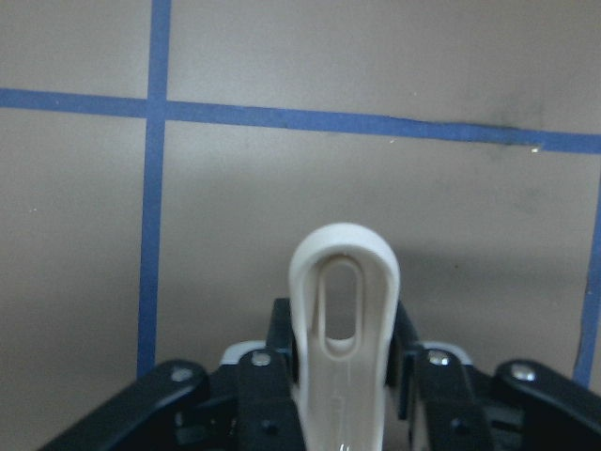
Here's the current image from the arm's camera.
Q1. Pixel (486, 333) is how far from the camera?
A1. 23.2 centimetres

Q2. Pixel (35, 206) is how far from the camera?
A2. 23.4 centimetres

Q3. Pixel (463, 50) is how far from the camera?
A3. 22.4 centimetres

Q4. Pixel (327, 331) is how far from the camera?
A4. 23.7 centimetres

Q5. Pixel (260, 126) is how far from the camera?
A5. 22.8 centimetres

Q6. Pixel (286, 195) is how far from the camera?
A6. 23.0 centimetres

